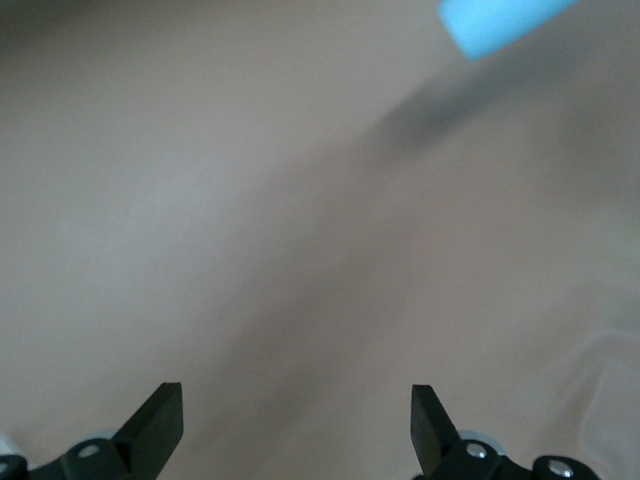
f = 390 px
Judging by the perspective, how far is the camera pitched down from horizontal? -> About 73 degrees
